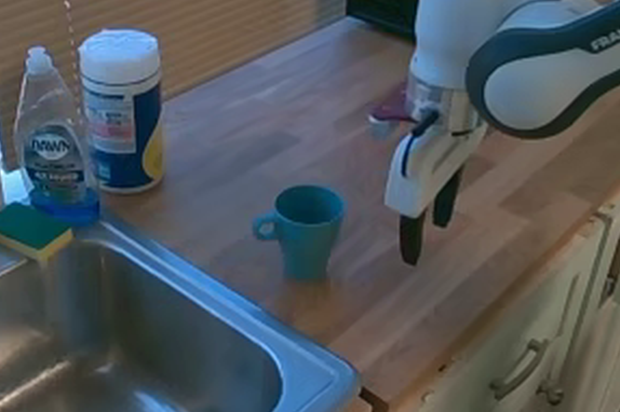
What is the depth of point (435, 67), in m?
0.85
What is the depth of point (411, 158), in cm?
85.3
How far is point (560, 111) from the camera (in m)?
0.72
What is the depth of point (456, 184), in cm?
99.4
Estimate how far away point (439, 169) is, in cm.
89.5
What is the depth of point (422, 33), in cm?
84.9
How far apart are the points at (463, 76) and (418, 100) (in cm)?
5.4
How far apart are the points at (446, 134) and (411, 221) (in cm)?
10.7
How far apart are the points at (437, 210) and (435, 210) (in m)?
0.003
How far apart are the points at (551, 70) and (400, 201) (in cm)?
21.9
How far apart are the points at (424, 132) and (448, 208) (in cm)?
18.4
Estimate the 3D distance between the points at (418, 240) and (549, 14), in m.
0.29
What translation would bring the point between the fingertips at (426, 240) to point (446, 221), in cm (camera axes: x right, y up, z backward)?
2.8, 2.0, -2.0
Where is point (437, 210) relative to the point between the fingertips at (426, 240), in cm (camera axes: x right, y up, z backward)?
1.8, 3.3, -2.1
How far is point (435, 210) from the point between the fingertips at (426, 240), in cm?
4.3
